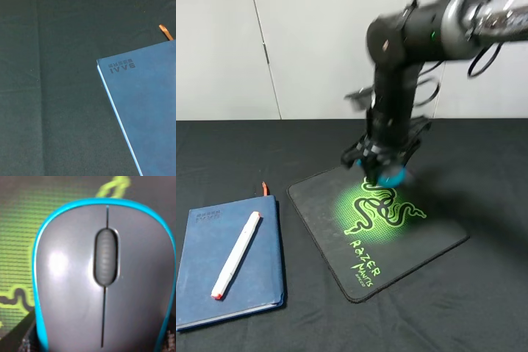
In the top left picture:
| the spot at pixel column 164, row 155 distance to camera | 35 centimeters |
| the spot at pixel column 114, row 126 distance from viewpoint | 39 centimeters |
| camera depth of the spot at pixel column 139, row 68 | 43 centimeters |
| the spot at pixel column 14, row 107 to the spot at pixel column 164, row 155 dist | 24 centimeters |
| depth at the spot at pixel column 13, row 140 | 38 centimeters |
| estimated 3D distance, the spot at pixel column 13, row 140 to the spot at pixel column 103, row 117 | 14 centimeters |
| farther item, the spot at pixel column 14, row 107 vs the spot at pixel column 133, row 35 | the spot at pixel column 133, row 35 |
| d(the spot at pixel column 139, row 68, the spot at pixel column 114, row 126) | 11 centimeters |
